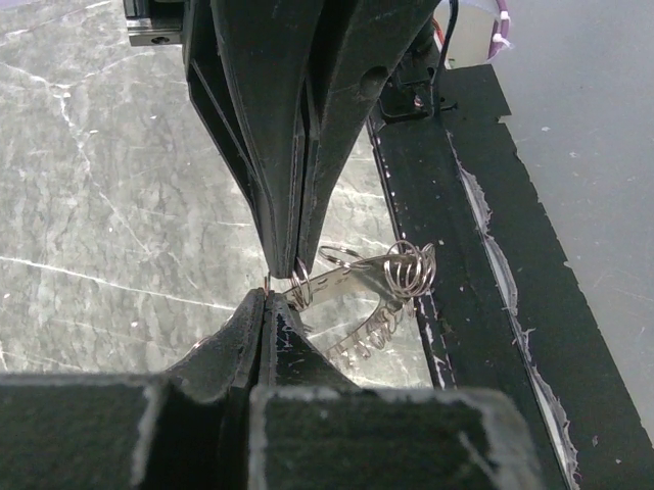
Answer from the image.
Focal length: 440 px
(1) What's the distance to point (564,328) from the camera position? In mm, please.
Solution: 327 mm
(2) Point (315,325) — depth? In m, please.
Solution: 0.342 m
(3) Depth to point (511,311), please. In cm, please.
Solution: 33.3 cm
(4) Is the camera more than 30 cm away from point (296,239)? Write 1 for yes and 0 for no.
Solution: 0
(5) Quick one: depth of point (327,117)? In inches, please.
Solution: 4.6 in
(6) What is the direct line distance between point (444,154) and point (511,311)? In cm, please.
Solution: 14.7 cm
